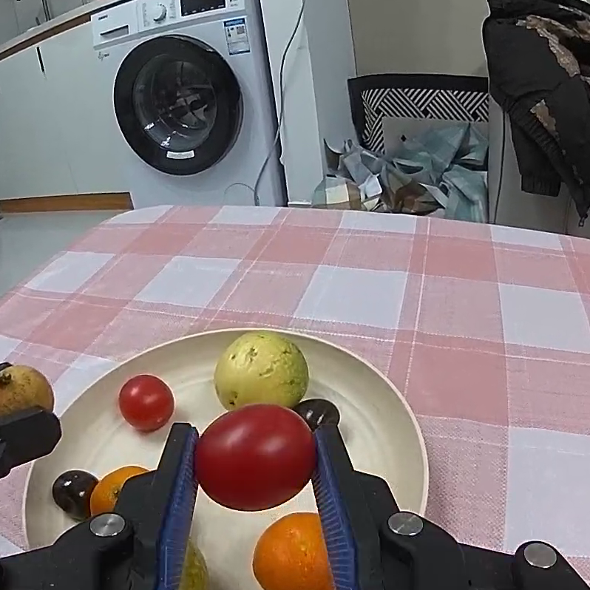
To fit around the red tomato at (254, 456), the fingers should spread 0.03 metres.
